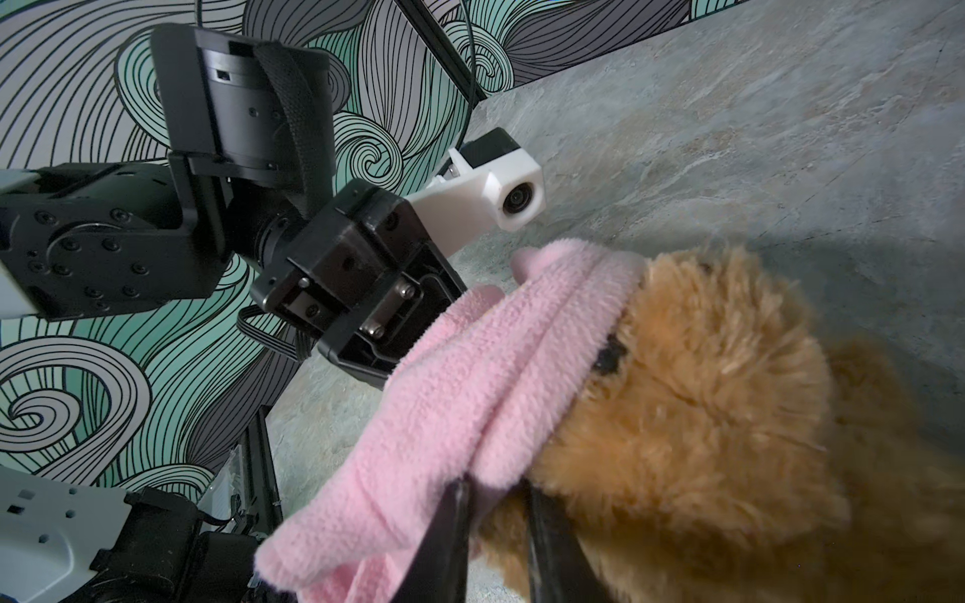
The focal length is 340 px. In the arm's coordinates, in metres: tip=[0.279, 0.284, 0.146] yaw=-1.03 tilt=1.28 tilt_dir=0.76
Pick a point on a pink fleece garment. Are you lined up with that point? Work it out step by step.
Pink fleece garment: at (484, 386)
Where the gripper would land if it went straight down: (492, 490)
Gap right in the image ~ 0.015 m, ignoring height (the point only appears left of the landing spot because of the viewpoint)
Gap up in the image ~ 0.015 m
Image right, in the arm's axes = (cos(yaw), sin(yaw)) = (cos(-1.03), sin(-1.03)) = (0.515, -0.857)
Image up, in the arm's axes = (-sin(yaw), cos(yaw)) = (0.857, 0.515)
Move = gap right * image right + gap up * image up = 0.015 * (0.515, -0.857) + 0.015 * (0.857, 0.515) = (0.021, -0.005) m
Goal = tip + move = (0.279, 0.284) + (0.021, -0.005) = (0.300, 0.279) m
Length of the move = sqrt(0.021**2 + (-0.005)**2) = 0.022 m
Lined up (within 0.02 m)? 0.022 >= 0.02, so no
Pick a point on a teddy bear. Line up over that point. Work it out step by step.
Teddy bear: at (718, 524)
Where the gripper would land if it went straight down: (492, 490)
Gap right in the image ~ 0.049 m
Gap up in the image ~ -0.010 m
Image right, in the arm's axes = (cos(yaw), sin(yaw)) = (cos(-1.03), sin(-1.03)) = (0.515, -0.857)
Image up, in the arm's axes = (-sin(yaw), cos(yaw)) = (0.857, 0.515)
Move = gap right * image right + gap up * image up = 0.049 * (0.515, -0.857) + (-0.010) * (0.857, 0.515) = (0.017, -0.047) m
Goal = tip + move = (0.279, 0.284) + (0.017, -0.047) = (0.296, 0.237) m
Length of the move = sqrt(0.017**2 + (-0.047)**2) = 0.050 m
Already lined up (within 0.02 m)? 0.050 >= 0.02, so no
